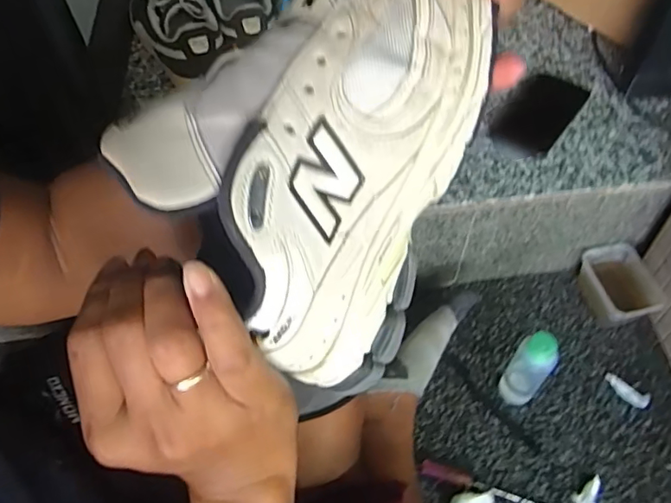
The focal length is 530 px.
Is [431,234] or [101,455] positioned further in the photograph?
[431,234]

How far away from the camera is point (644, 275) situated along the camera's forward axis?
2.278ft

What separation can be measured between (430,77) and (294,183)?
0.07 m

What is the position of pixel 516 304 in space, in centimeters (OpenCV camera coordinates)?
(25.7, 7.5, 72.9)

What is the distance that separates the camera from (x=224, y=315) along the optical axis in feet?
0.67

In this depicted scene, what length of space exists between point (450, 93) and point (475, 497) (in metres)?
0.51

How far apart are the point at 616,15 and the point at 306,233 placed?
79.1 cm

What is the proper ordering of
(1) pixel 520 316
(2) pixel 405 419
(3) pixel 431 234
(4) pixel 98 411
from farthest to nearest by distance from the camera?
1. (1) pixel 520 316
2. (3) pixel 431 234
3. (2) pixel 405 419
4. (4) pixel 98 411

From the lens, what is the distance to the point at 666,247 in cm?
64.8

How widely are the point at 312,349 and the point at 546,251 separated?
22.56 inches

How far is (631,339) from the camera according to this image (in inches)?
27.30

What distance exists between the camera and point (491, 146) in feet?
2.19

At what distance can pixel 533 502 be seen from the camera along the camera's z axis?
584mm

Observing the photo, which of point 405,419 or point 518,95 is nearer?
point 405,419

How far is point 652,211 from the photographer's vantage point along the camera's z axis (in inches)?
26.39

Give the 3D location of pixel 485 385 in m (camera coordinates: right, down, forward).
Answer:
(0.193, 0.173, 0.665)

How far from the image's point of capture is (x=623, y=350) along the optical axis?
68.4cm

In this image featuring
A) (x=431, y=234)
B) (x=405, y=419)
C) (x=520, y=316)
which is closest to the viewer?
(x=405, y=419)

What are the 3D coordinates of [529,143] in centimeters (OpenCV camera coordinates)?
(25.0, -13.9, 66.2)

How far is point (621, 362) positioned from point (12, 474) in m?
0.67

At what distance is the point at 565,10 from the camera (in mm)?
835

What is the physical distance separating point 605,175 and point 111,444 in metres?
0.62

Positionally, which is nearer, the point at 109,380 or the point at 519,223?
the point at 109,380
